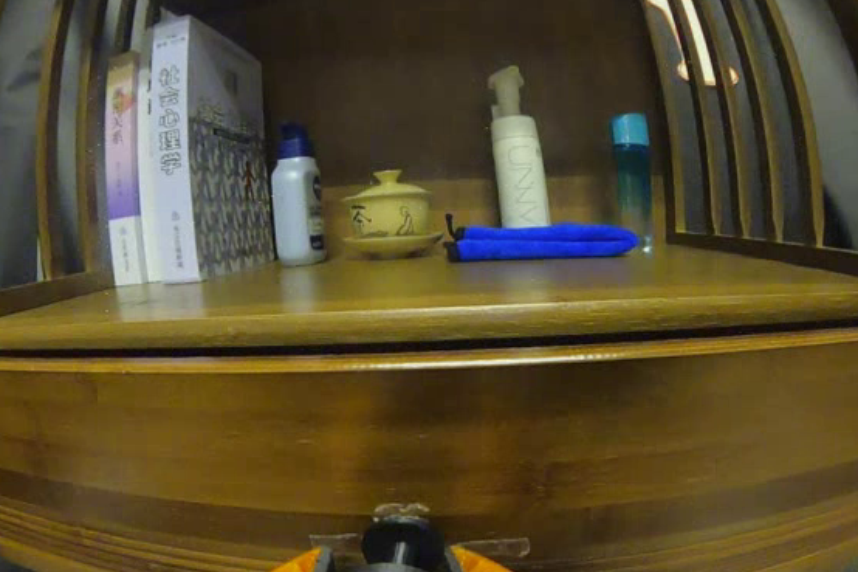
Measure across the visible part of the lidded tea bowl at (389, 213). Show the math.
Actual span ≈ 7.1 cm
Edges: (346, 216), (433, 212)
Span in the image = √((433 - 346)² + (216 - 212)²) = 87 px
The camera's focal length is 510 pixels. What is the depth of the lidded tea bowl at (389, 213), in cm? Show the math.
Depth = focal length · actual span / span in the image = 510 · 7.1 / 87 = 41.6 cm
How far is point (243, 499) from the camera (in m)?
0.176
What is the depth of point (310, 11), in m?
0.453
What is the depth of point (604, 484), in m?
0.158
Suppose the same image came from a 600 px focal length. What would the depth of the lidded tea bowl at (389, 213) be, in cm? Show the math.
Depth = focal length · actual span / span in the image = 600 · 7.1 / 87 = 49.0 cm
